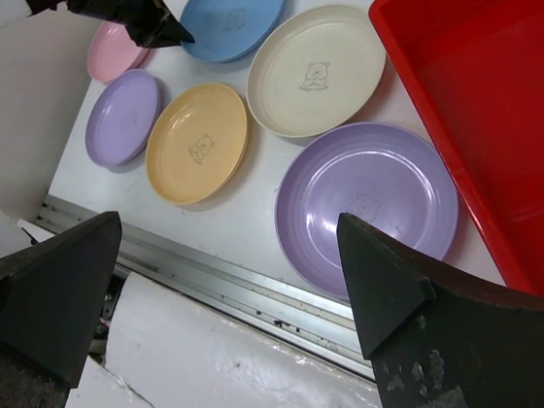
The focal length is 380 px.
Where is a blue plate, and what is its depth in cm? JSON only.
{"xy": [234, 10], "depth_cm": 65.6}
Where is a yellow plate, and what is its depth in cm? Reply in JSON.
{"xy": [199, 135], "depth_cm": 61.0}
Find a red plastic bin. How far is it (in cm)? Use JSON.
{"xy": [460, 28], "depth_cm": 43.2}
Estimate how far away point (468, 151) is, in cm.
39.0
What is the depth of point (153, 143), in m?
0.642
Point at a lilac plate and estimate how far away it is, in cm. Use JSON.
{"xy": [126, 111], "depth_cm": 73.6}
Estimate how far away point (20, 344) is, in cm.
8.3
